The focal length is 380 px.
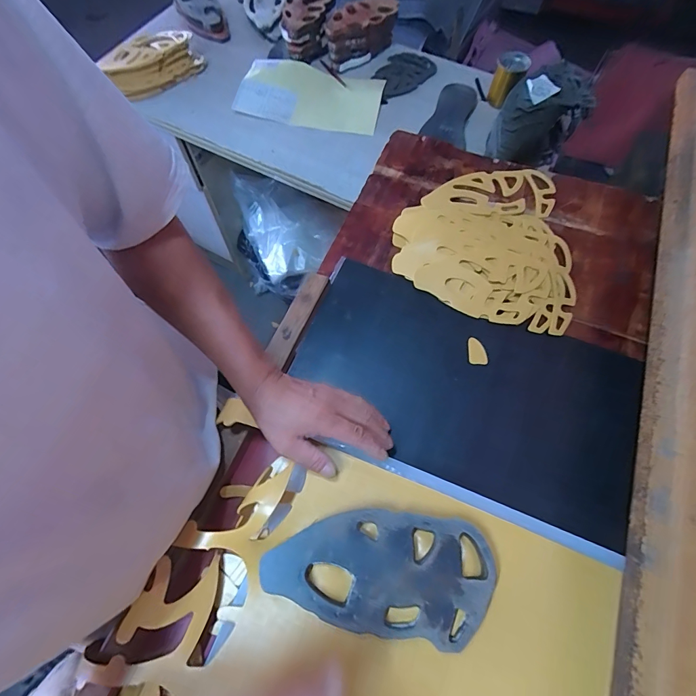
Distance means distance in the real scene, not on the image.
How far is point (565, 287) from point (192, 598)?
0.622 metres

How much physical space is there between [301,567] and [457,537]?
162 millimetres

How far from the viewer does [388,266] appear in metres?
0.607

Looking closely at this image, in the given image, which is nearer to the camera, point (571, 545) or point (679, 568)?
point (679, 568)

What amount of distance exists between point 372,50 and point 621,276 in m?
0.906

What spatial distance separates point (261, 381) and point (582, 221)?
1.877ft

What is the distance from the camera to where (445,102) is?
96.3cm

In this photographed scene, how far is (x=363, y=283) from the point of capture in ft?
1.939

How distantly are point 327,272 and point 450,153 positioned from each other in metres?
0.348

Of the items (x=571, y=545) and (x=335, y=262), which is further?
(x=335, y=262)

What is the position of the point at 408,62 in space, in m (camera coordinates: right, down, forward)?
(0.163, -0.774, 1.028)

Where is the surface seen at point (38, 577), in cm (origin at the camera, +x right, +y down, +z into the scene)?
(-18.4, 13.7, 22.6)

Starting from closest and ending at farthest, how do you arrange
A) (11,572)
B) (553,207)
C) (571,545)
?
(11,572) → (571,545) → (553,207)

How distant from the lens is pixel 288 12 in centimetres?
95.4

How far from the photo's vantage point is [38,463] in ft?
0.719

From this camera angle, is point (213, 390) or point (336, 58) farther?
point (336, 58)

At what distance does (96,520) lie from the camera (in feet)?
0.859

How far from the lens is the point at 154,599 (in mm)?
374

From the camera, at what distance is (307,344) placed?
54.2 centimetres

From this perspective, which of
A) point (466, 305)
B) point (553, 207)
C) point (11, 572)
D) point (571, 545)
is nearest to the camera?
point (11, 572)

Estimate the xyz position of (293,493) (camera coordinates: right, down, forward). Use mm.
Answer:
(-63, 166, 433)

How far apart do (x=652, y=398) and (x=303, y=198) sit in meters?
1.131

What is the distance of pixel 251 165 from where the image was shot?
90.9cm
